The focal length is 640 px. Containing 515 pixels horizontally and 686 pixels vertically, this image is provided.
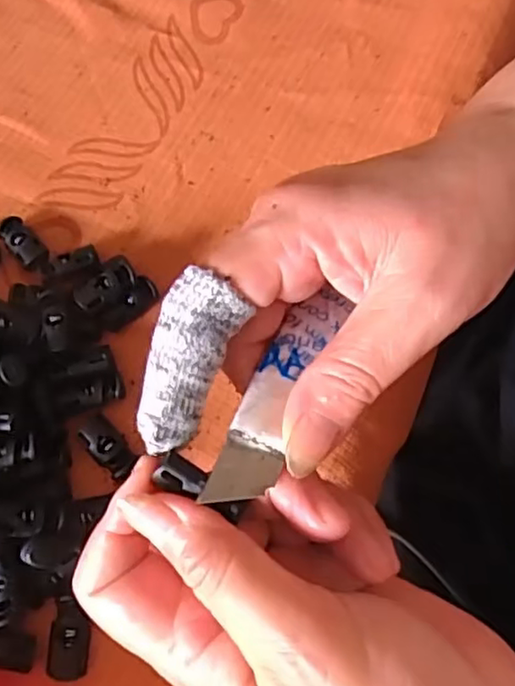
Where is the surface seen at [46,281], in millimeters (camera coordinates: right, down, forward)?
(-93, -27, 271)

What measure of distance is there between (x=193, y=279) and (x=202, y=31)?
0.218 metres

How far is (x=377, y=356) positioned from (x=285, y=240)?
0.040 metres

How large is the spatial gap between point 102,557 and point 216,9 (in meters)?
0.291

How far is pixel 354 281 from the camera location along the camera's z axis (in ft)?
0.613

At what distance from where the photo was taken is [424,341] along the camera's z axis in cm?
17.6

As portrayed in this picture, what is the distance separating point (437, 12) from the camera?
1.122 ft

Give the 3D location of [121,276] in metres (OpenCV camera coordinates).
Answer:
(-0.058, -0.028, 0.264)

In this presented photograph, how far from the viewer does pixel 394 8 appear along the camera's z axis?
1.128 feet

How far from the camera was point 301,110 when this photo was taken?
318 mm

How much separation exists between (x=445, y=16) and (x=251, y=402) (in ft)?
0.858

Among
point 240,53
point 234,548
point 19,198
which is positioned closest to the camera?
point 234,548

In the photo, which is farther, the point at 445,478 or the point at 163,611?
the point at 445,478

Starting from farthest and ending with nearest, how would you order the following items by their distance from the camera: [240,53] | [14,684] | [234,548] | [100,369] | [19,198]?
1. [240,53]
2. [19,198]
3. [100,369]
4. [14,684]
5. [234,548]

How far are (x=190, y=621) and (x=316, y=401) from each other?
0.223ft

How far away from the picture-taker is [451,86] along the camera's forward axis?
324mm

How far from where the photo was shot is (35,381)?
0.249 meters

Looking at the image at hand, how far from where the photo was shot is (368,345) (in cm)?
17.7

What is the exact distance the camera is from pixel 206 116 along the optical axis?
315 mm

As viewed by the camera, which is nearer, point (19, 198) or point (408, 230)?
point (408, 230)

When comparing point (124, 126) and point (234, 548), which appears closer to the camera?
point (234, 548)

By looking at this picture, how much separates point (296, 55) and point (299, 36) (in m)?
0.014

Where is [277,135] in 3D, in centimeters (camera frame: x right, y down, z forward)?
(0.9, -10.2, 31.1)
